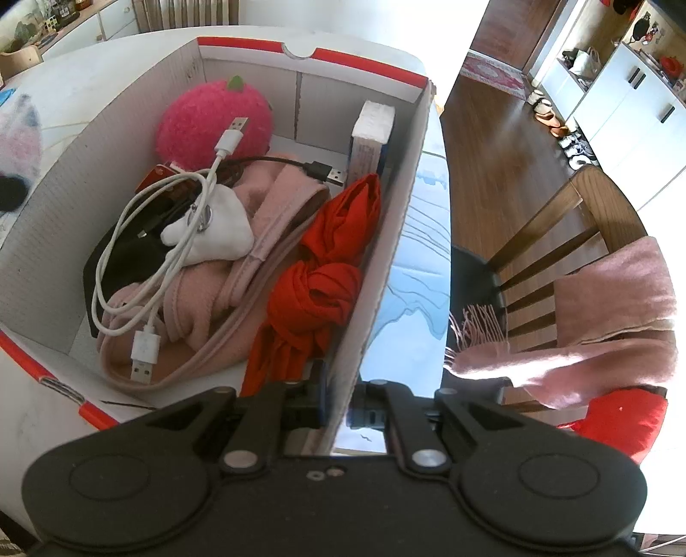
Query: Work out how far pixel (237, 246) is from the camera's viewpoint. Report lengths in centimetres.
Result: About 18.0 cm from the camera.
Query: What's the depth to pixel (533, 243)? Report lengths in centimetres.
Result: Roughly 55.4 cm from the viewpoint.
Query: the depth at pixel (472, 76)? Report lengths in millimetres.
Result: Its depth is about 1864 mm.
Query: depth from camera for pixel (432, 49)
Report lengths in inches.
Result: Pixel (432, 49) sits about 36.5 in away.
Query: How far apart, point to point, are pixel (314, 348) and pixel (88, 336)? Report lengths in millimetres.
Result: Just about 185 mm.
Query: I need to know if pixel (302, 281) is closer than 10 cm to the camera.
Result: No
